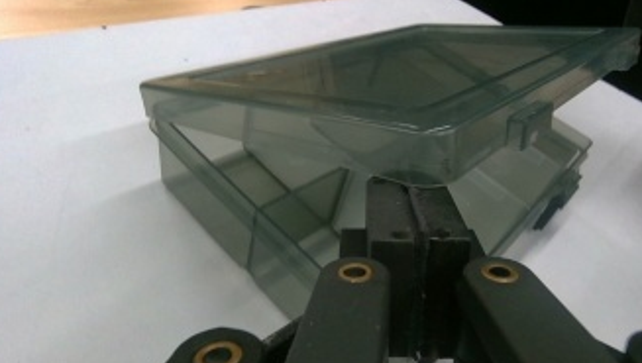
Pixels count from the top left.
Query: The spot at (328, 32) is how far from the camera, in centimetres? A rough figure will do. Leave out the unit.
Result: 36
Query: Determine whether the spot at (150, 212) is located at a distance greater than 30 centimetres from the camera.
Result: No.
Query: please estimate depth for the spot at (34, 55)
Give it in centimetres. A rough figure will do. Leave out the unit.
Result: 25
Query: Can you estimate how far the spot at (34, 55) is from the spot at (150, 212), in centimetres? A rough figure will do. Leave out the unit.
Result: 13
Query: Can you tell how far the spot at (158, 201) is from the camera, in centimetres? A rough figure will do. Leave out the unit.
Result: 19
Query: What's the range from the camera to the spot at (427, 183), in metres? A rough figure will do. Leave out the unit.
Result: 0.09
